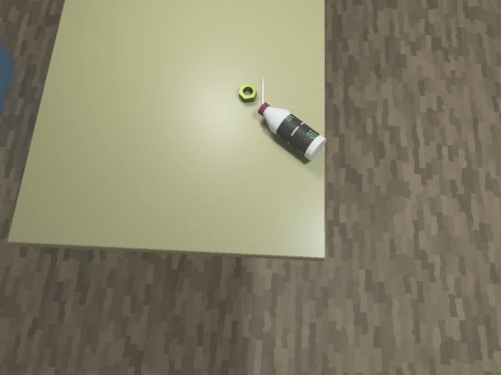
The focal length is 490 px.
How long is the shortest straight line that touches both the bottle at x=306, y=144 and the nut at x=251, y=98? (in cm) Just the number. 3.6
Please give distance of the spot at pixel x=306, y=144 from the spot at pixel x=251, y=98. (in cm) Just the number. 18.6
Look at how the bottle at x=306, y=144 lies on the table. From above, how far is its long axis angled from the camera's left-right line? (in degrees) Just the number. 41
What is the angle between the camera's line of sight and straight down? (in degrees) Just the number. 21
